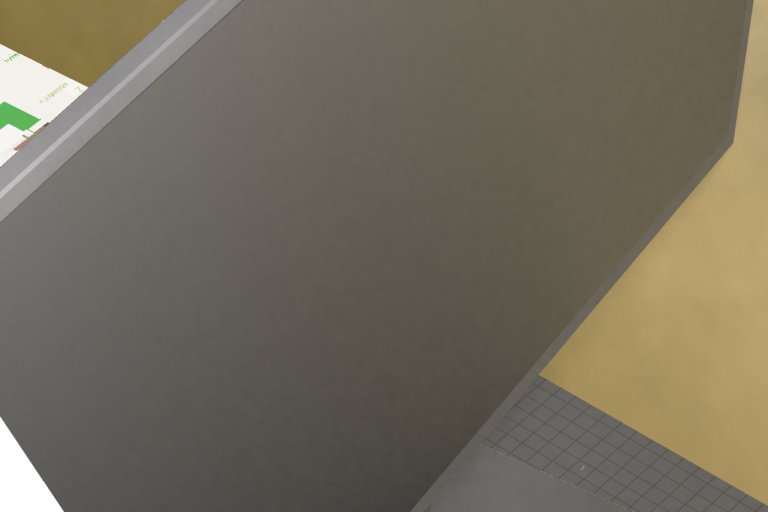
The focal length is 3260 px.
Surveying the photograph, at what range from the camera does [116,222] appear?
0.957 metres

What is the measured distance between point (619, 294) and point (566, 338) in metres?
0.234

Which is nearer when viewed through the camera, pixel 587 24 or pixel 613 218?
pixel 587 24

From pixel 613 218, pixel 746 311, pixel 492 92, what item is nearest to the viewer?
pixel 492 92

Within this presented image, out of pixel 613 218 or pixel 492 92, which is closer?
pixel 492 92

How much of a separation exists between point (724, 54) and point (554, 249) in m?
0.155

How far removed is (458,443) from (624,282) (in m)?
0.315

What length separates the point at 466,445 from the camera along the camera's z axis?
4.290 ft

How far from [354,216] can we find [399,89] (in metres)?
0.046

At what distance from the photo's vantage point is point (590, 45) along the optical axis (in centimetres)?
126.0

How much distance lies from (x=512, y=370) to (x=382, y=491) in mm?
106

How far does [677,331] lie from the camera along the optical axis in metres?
1.586

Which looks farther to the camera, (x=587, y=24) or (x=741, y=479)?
(x=741, y=479)

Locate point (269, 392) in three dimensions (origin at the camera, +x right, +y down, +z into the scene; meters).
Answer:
(-0.039, 0.046, 1.106)

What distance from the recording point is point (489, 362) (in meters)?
1.293

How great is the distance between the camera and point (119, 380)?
0.999 metres

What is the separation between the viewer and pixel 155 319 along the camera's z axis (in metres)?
1.005

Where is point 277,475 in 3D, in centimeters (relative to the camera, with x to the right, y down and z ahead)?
(-3.7, 7.7, 114.0)

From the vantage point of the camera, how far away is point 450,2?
3.670 feet

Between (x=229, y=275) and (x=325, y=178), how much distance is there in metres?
0.059

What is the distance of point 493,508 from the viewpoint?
1385 millimetres

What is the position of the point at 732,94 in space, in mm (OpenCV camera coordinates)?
(154, -72, 1445)

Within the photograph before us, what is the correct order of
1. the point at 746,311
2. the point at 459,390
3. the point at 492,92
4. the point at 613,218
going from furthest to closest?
the point at 746,311 → the point at 613,218 → the point at 459,390 → the point at 492,92
